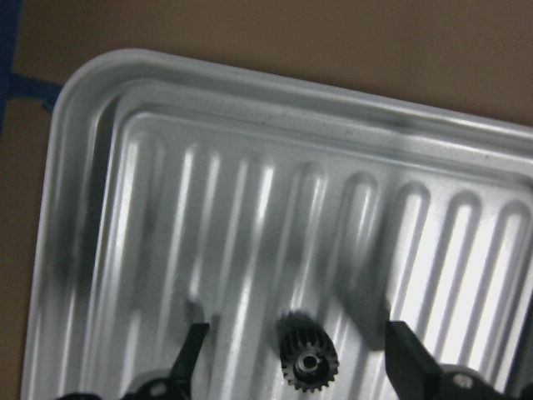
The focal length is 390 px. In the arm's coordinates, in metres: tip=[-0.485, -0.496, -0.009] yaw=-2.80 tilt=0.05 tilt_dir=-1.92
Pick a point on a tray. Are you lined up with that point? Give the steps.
Tray: pixel (466, 250)
Going straight down, the gripper lands at: (296, 339)
Offset right in the picture ~ 0.067 m
Offset up in the picture ~ 0.037 m
Picture right, in the arm's axes = (cos(yaw), sin(yaw)) = (cos(-2.80), sin(-2.80)) = (-0.942, -0.335)
Picture up, in the arm's axes = (-sin(yaw), cos(yaw)) = (0.335, -0.942)
Move = offset right * picture right + offset up * picture up = 0.067 * (-0.942, -0.335) + 0.037 * (0.335, -0.942) = (-0.051, -0.057) m
New position = tip + move = (-0.485, -0.496) + (-0.051, -0.057) = (-0.536, -0.553) m
Length of the move = sqrt((-0.051)**2 + (-0.057)**2) = 0.076 m
Lined up (within 0.02 m)? 0.076 >= 0.02, so no
